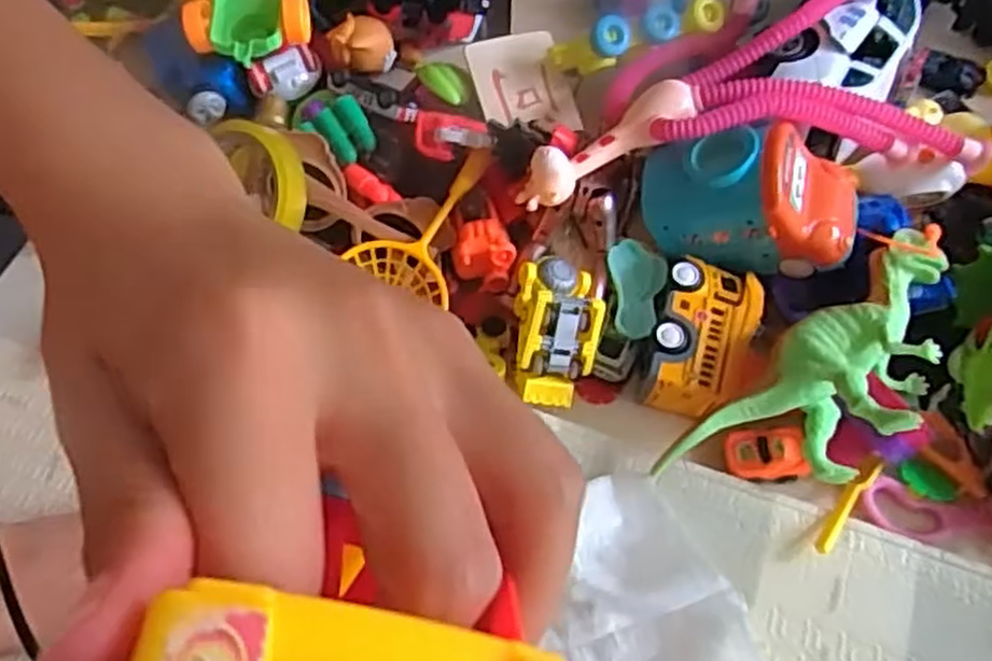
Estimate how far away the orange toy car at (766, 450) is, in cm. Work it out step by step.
Edge pixels: (722, 455), (805, 455)
True span ≈ 4.7 cm
Span in the image = 805 − 722 = 83 px
Focal length ≈ 810 px
Distance from the camera = focal length × true span ÷ span in the image = 810 × 4.7 ÷ 83 = 45.9 cm
